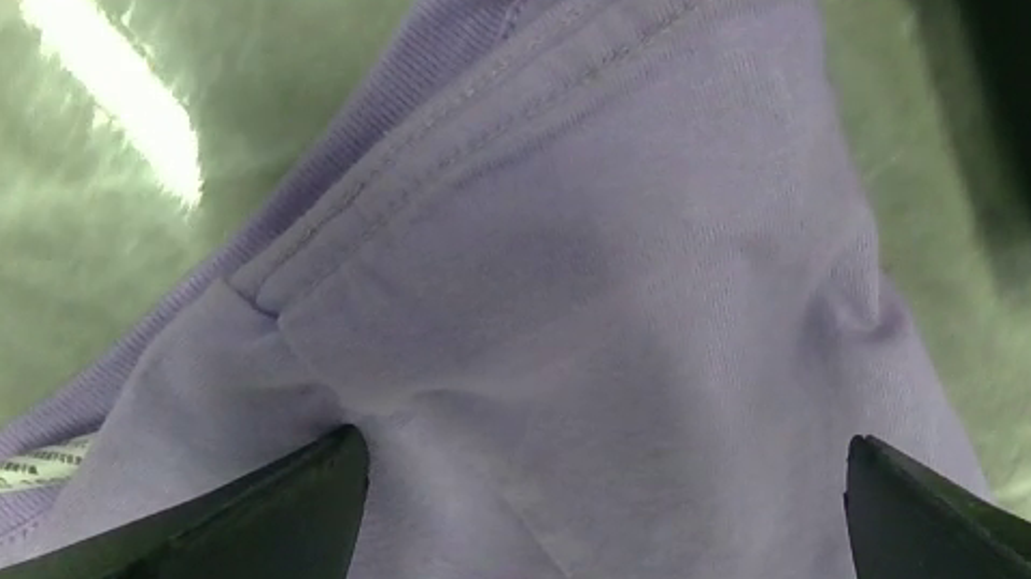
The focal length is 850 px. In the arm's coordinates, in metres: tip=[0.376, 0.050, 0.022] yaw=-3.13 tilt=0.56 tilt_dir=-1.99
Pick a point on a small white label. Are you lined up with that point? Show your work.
Small white label: at (46, 465)
Going straight down, the gripper lands at: (596, 441)
Offset right in the image ≈ -0.092 m
Offset up in the image ≈ 0.003 m
Image right, in the arm's axes = (cos(yaw), sin(yaw)) = (cos(-3.13), sin(-3.13)) = (-1.000, -0.012)
Image up, in the arm's axes = (-sin(yaw), cos(yaw)) = (0.012, -1.000)
Move = offset right · image right + offset up · image up = -0.092 · (-1.000, -0.012) + 0.003 · (0.012, -1.000) = (0.092, -0.002) m
New position = tip + move = (0.376, 0.050) + (0.092, -0.002) = (0.468, 0.048) m
Distance to move = √(0.092² + (-0.002)²) = 0.092 m
Lined up (within 0.02 m)? 0.092 ≥ 0.02, so no
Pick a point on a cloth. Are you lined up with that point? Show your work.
Cloth: at (567, 259)
Going straight down, the gripper lands at: (596, 441)
Offset right in the image ≈ -0.006 m
Offset up in the image ≈ 0.035 m
Image right, in the arm's axes = (cos(yaw), sin(yaw)) = (cos(-3.13), sin(-3.13)) = (-1.000, -0.012)
Image up, in the arm's axes = (-sin(yaw), cos(yaw)) = (0.012, -1.000)
Move = offset right · image right + offset up · image up = -0.006 · (-1.000, -0.012) + 0.035 · (0.012, -1.000) = (0.006, -0.035) m
New position = tip + move = (0.376, 0.050) + (0.006, -0.035) = (0.382, 0.015) m
Distance to move = √(0.006² + (-0.035)²) = 0.036 m
Lined up (within 0.02 m)? 0.036 ≥ 0.02, so no
